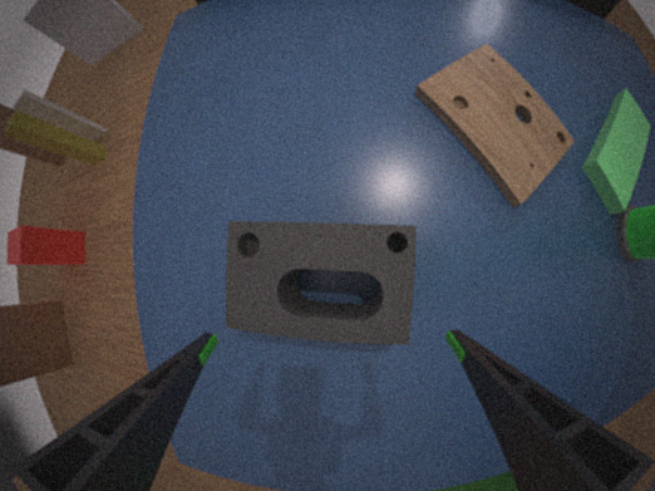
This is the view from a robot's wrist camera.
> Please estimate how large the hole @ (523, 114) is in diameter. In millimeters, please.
28
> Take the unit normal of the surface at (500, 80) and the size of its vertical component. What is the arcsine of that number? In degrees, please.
90
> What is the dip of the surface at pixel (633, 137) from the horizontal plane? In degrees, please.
0
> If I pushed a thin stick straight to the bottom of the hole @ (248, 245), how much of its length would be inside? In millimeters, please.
18
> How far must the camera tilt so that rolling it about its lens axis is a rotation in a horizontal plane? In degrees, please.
8
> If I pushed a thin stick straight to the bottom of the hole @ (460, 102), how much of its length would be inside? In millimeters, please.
10
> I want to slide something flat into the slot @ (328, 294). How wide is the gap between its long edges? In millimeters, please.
41
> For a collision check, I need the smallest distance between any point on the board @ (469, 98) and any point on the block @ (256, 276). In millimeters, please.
129
